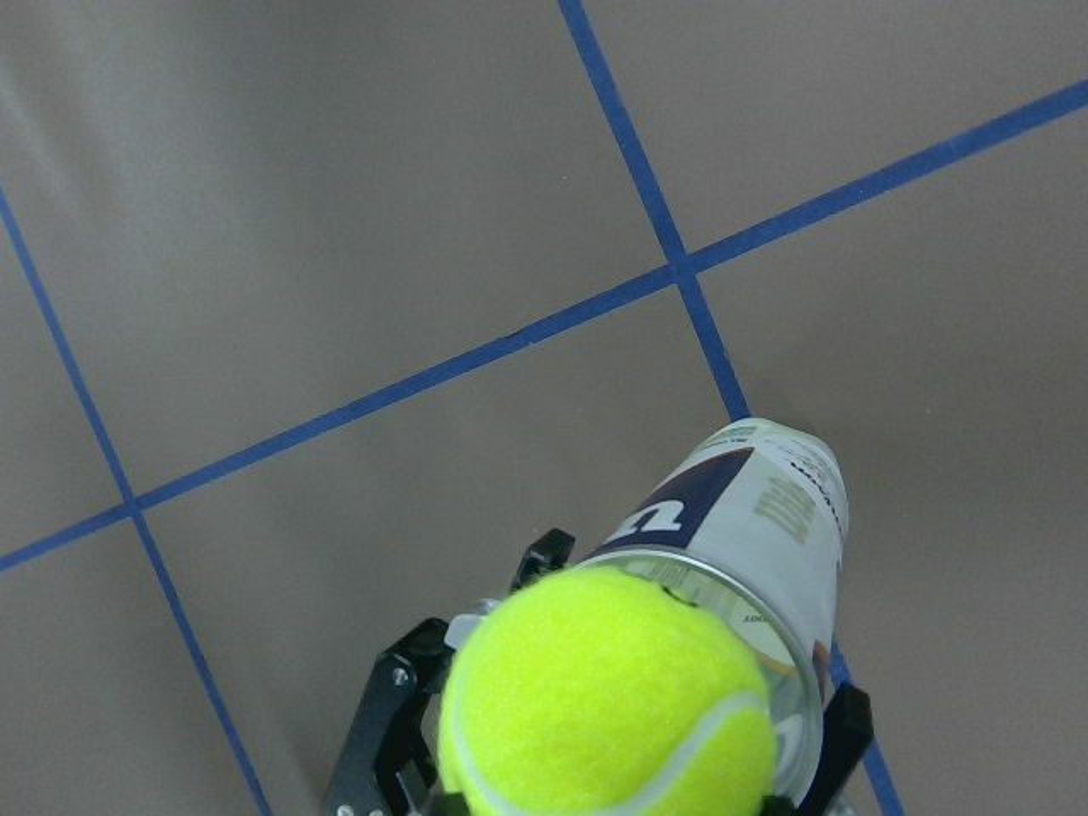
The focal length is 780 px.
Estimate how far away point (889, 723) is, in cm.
38.1
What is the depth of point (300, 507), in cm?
47.9
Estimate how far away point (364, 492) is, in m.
0.461
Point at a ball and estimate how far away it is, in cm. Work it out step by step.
Position in the image: (602, 697)
Edges: (444, 691), (765, 691)
Size in the image = 765 − 444 = 321 px
True size ≈ 6.0 cm
Depth = focal length × true size ÷ size in the image = 780 × 6.0 ÷ 321 = 14.6 cm
